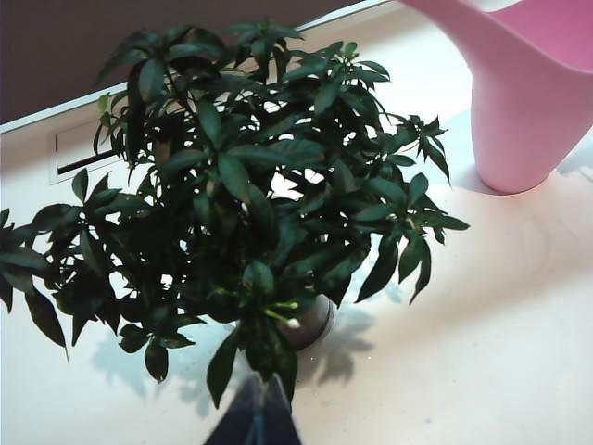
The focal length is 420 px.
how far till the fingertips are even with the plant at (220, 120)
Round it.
It's 10 cm.
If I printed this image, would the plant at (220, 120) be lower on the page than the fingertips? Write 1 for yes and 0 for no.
0.
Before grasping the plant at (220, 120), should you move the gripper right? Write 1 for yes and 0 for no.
0
